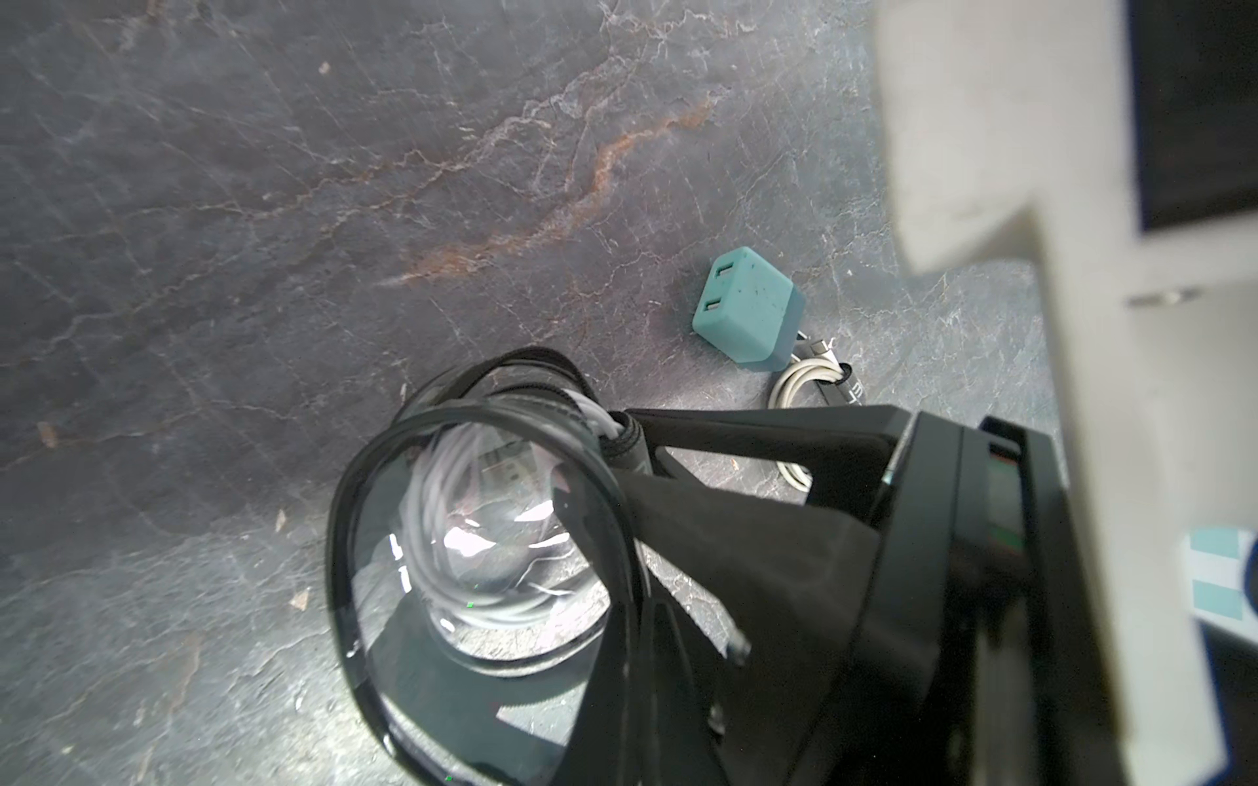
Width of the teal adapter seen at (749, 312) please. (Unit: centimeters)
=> approximately 5.1cm
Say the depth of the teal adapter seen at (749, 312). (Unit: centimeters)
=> approximately 20.0cm
